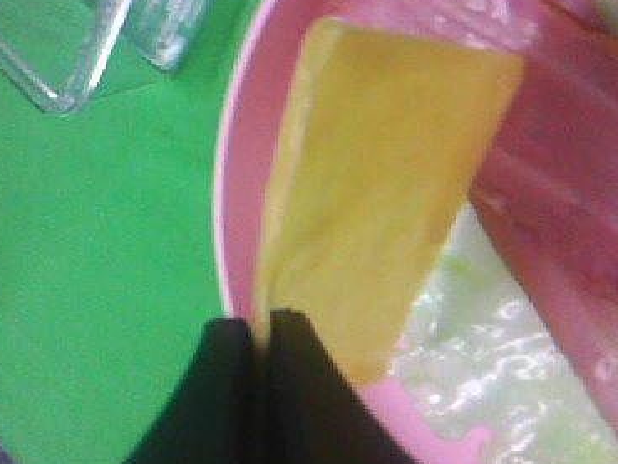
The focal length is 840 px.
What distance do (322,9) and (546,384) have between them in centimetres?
10.2

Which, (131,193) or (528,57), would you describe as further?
(131,193)

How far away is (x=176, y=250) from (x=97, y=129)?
54 millimetres

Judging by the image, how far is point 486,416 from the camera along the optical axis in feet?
0.665

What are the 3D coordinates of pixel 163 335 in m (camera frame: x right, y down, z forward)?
(-0.052, 0.037, 0.299)

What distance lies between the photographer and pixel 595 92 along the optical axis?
167mm

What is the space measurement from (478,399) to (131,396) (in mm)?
156

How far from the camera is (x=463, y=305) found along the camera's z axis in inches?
7.79

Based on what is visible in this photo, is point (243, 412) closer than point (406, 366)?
Yes

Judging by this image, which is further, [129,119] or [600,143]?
[129,119]

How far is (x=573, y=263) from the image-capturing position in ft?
0.579

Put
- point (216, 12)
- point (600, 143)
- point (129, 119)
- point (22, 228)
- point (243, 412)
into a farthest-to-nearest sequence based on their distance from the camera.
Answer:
point (22, 228) → point (129, 119) → point (216, 12) → point (600, 143) → point (243, 412)

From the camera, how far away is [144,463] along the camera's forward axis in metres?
0.082

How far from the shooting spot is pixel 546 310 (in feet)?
0.602

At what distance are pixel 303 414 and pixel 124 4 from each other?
0.153 metres

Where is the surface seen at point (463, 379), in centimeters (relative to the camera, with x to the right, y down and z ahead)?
(3.6, 3.4, 20.4)

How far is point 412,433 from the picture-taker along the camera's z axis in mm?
231

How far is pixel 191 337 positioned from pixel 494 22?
0.532ft

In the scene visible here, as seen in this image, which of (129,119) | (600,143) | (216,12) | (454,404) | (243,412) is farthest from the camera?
(129,119)

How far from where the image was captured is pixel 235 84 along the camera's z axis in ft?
0.709

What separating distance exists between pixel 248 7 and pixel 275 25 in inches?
1.70

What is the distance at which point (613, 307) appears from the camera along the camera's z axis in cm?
17.4

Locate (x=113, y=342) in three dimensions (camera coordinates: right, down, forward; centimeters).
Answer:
(-7.4, 4.2, 31.6)
